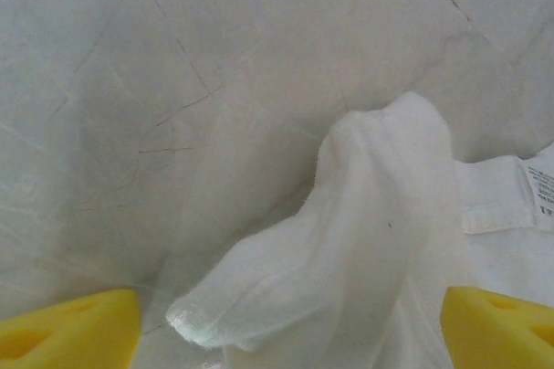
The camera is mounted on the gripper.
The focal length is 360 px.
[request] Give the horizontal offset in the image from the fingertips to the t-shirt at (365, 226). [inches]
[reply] right: 0.8 in
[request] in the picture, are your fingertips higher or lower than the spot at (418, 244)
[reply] lower
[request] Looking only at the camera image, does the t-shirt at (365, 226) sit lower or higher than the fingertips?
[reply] higher
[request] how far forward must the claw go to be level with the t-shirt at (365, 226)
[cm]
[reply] 1.1 cm
